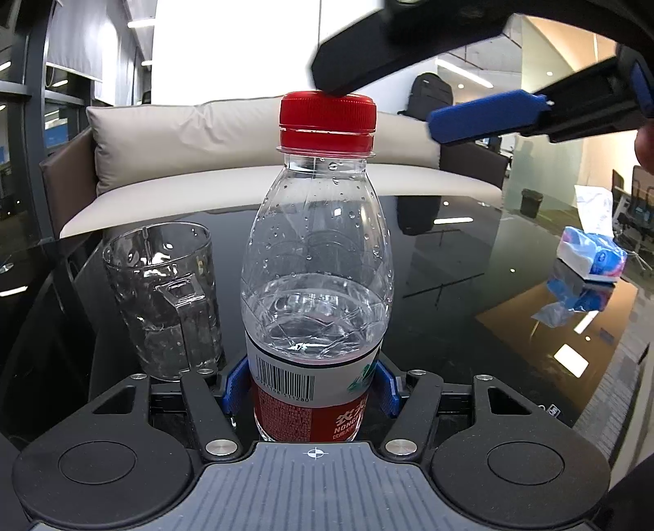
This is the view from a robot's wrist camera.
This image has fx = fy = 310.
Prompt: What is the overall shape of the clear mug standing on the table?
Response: Roughly cylindrical, with a side handle.

Prompt: What's the z-distance of pixel (145, 252) from the camera? Use centimeters. Reply in plain English.
Response: I'd say 20.5 cm.

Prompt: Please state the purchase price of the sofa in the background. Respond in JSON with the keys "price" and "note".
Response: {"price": null, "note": "The purchase price of the sofa cannot be determined from the photo."}

Prompt: Would you say the upright bottle at pixel (316, 286) lies more than 20 cm from where the camera is? Reply YES or NO.
Response: NO

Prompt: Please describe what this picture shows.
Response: A gripper is positioned around a clear plastic bottle with a red cap on a glossy black table, with a glass mug and a tissue pack nearby and a light-coloured sofa in the background.

Prompt: How far is pixel (269, 155) from where the picture was taken? Use centimeters. Reply in plain English.
Response: Somewhere near 121.1 cm.

